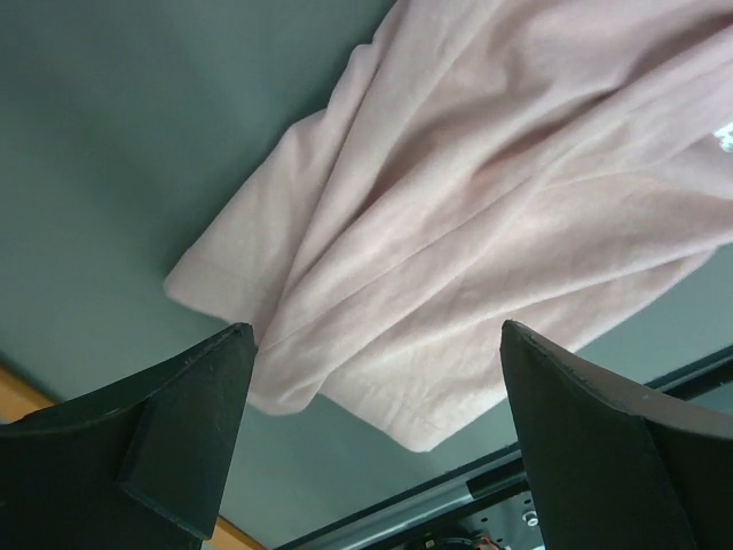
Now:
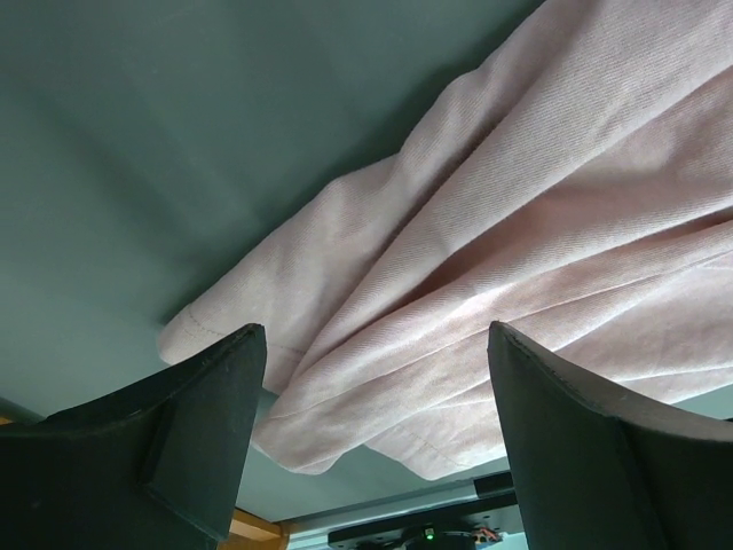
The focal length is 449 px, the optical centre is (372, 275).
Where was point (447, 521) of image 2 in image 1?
[445, 527]
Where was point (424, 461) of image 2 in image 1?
[404, 426]
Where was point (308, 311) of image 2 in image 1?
[282, 246]
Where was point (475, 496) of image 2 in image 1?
[469, 497]
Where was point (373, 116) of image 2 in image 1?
[310, 78]
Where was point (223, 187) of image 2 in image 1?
[214, 140]
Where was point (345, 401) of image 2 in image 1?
[317, 325]
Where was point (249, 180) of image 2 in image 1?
[231, 133]
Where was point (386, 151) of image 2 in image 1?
[320, 106]
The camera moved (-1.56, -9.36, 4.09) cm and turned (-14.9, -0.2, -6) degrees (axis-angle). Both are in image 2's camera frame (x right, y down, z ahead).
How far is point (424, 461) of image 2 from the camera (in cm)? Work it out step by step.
Same point in image 1: (404, 426)
Lens distortion: small
With the camera's turn undone = (404, 426) rotated by (14.9, 0.2, 6) degrees = (395, 307)
Parallax in y = 307 - 461 = -154 px
Pixels from centre = 307 - 275 = 32 px
Depth = (focal length · move down - pixels from centre · move ahead) / parallax = (449 · (-9.36) - 32 · 4.09) / (-154) = (-4202.64 - 130.88) / (-154) = -4333.52 / (-154) = 28.1 cm
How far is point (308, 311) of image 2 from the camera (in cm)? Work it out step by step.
Same point in image 1: (282, 246)
Lens distortion: small
With the camera's turn undone = (282, 246) rotated by (14.9, 0.2, 6) degrees = (289, 114)
Parallax in y = 114 - 311 = -197 px
Pixels from centre = 114 - 275 = -161 px
Depth = (focal length · move down - pixels from centre · move ahead) / parallax = (449 · (-9.36) - (-161) · 4.09) / (-197) = (-4202.64 - (-658.49)) / (-197) = -3544.15 / (-197) = 18.0 cm
